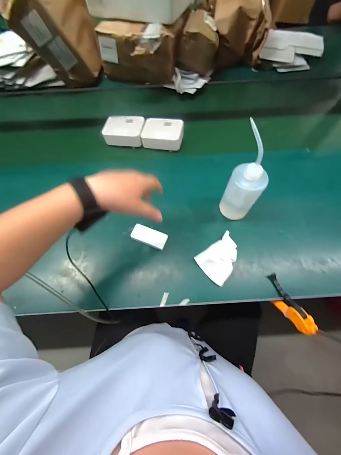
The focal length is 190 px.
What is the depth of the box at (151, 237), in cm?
49.2
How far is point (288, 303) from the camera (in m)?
0.413
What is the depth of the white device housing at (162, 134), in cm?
62.8
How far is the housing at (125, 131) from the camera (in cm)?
63.9
